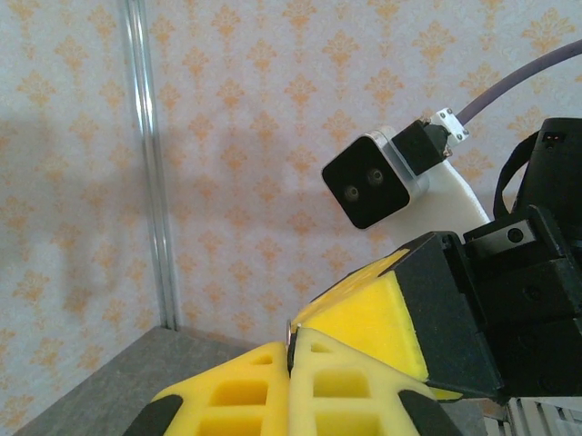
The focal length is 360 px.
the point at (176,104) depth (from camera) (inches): 28.6
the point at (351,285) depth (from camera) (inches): 5.4
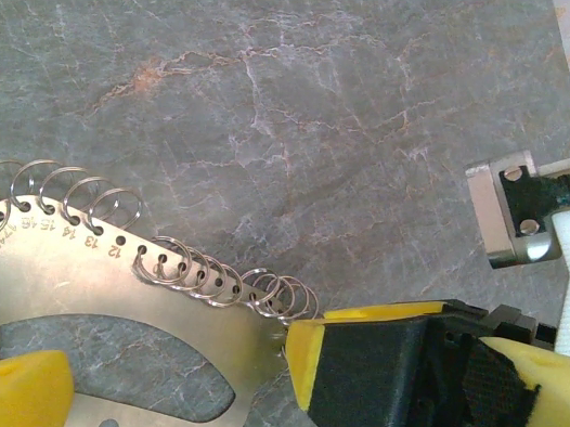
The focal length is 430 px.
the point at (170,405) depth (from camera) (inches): 7.1
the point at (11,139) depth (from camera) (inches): 6.3
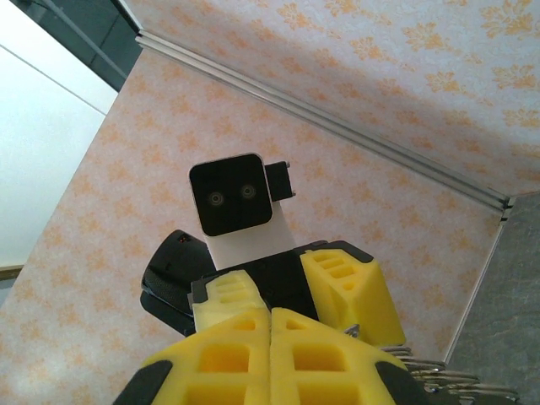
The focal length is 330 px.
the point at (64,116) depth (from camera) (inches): 84.4
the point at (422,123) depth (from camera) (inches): 24.4
